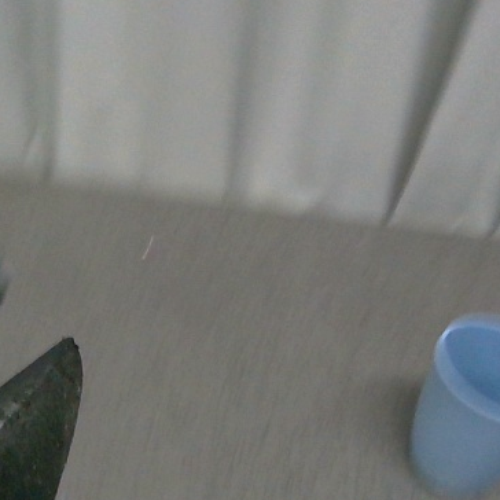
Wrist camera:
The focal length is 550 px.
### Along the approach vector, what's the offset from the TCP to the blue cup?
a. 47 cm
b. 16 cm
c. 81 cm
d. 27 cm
b. 16 cm

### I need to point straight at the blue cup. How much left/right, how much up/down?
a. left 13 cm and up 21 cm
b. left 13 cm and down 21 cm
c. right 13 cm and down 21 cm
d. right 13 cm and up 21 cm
c. right 13 cm and down 21 cm

